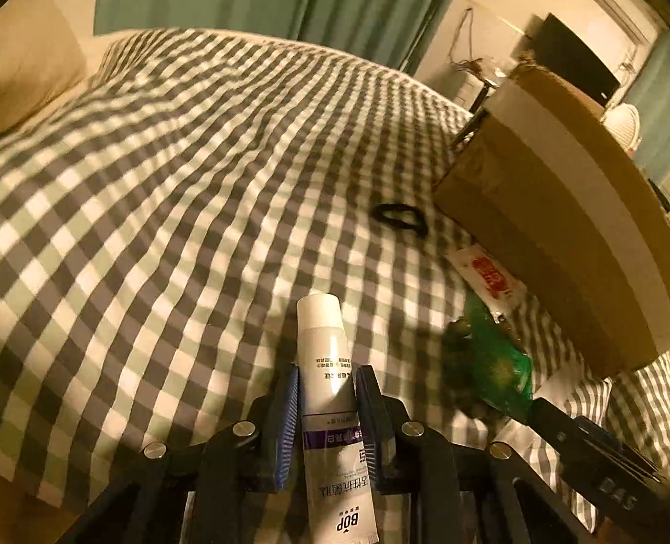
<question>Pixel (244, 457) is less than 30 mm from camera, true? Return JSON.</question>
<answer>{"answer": false}</answer>
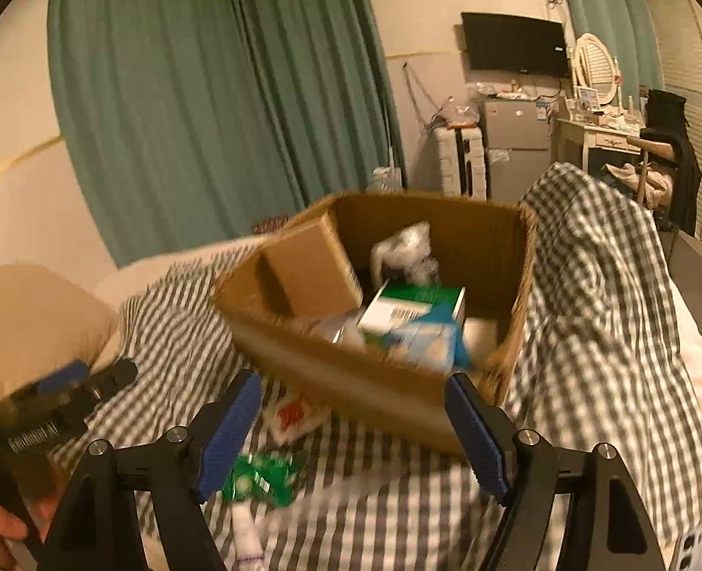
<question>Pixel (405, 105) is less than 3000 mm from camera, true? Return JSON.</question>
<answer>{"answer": true}</answer>
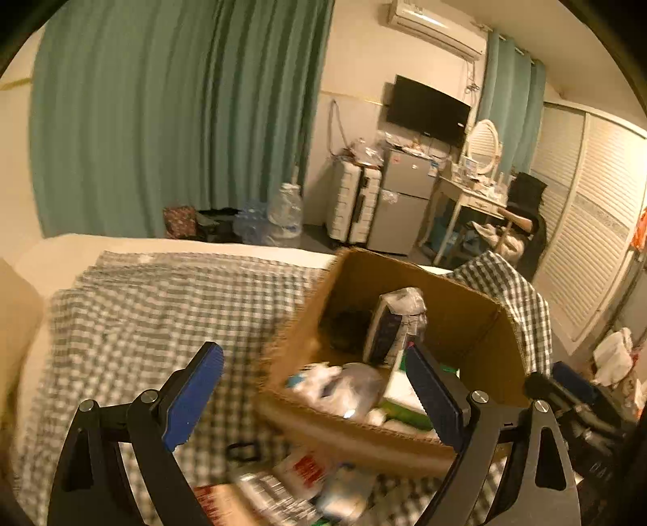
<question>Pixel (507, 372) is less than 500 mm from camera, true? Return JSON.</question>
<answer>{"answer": true}</answer>
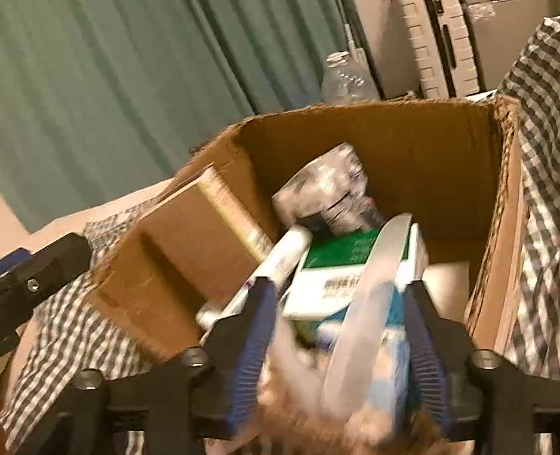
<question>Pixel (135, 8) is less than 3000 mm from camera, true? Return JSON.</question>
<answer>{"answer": true}</answer>
